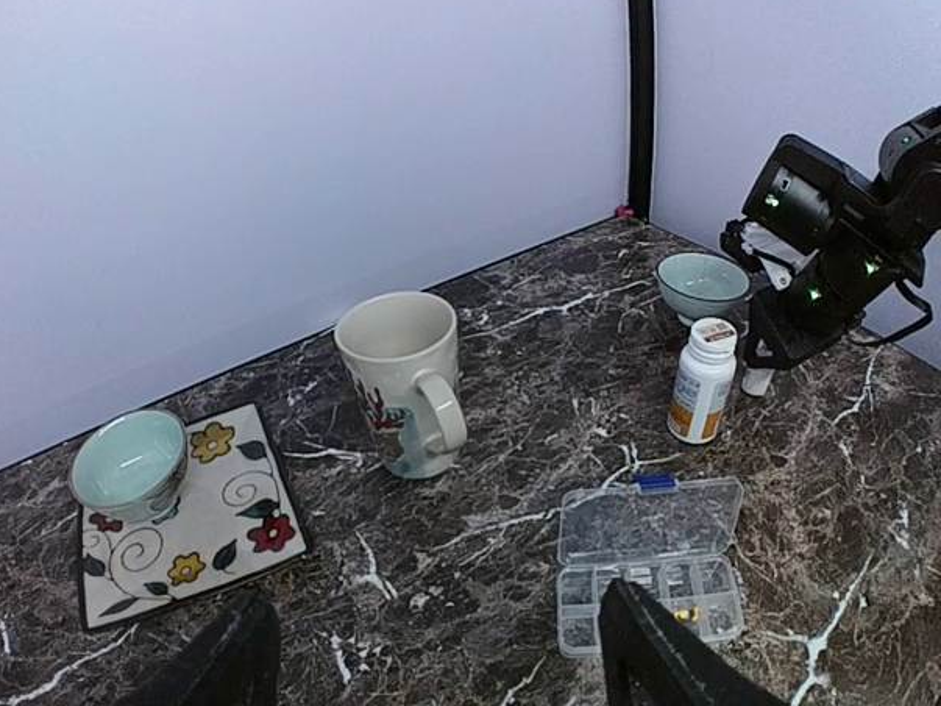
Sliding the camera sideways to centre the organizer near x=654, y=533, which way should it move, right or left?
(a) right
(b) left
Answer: a
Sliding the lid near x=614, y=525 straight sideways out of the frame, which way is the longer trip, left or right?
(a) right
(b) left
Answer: b
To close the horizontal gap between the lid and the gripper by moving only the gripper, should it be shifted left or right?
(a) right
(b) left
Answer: a
